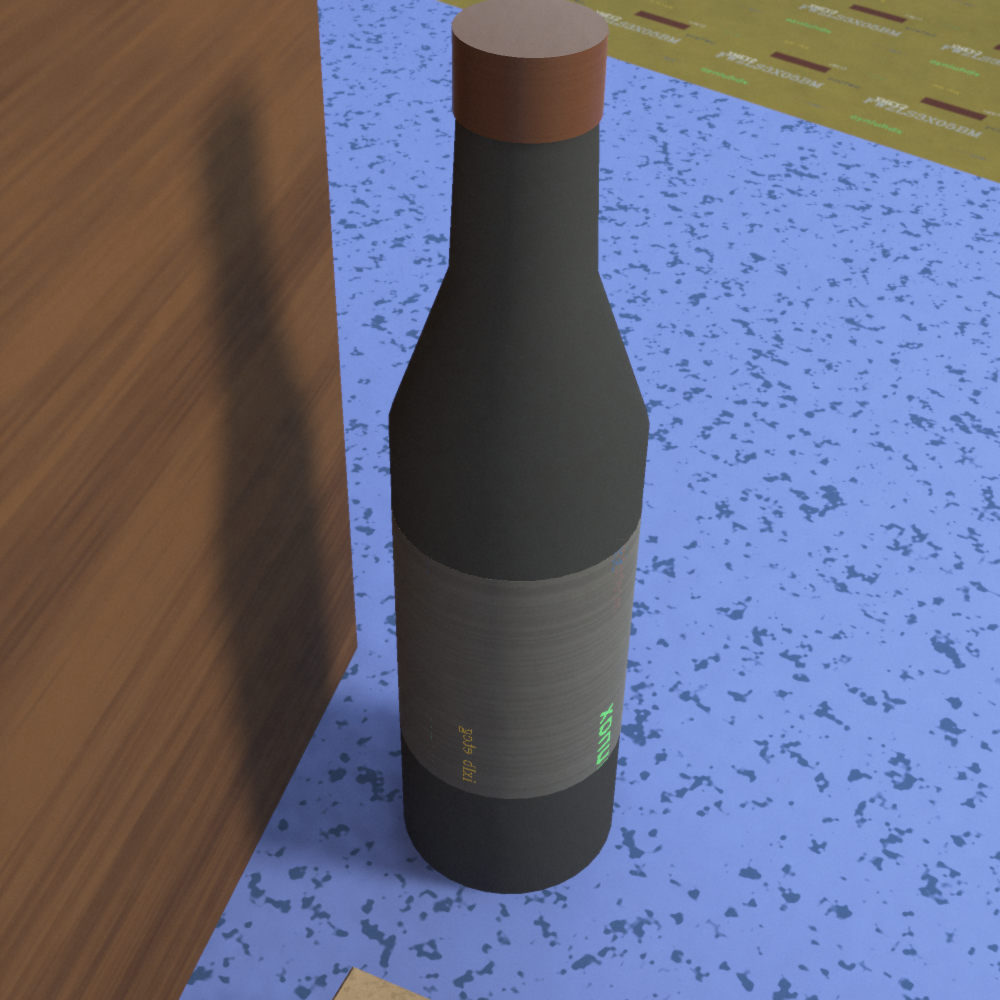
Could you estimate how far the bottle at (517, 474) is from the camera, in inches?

12.8

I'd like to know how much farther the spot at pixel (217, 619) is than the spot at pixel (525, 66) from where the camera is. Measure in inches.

3.3

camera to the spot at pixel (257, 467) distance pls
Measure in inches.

14.6

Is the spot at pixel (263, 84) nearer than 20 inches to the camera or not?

Yes.

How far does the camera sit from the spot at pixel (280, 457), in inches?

15.2

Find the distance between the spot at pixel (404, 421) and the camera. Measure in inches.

13.3

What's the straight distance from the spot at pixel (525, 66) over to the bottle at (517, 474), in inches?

3.4

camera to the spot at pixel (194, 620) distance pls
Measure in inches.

13.8

